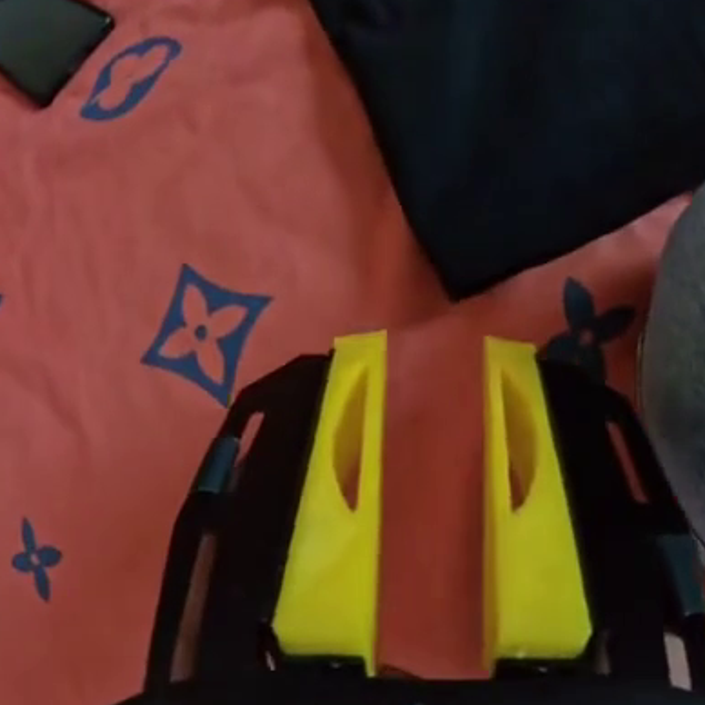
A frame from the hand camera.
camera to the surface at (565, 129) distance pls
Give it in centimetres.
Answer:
20.3
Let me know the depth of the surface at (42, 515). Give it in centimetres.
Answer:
25.8
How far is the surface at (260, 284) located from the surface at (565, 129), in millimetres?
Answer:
158
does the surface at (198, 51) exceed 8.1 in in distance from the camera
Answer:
yes
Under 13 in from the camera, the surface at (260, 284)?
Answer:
yes
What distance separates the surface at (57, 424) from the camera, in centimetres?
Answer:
25.9
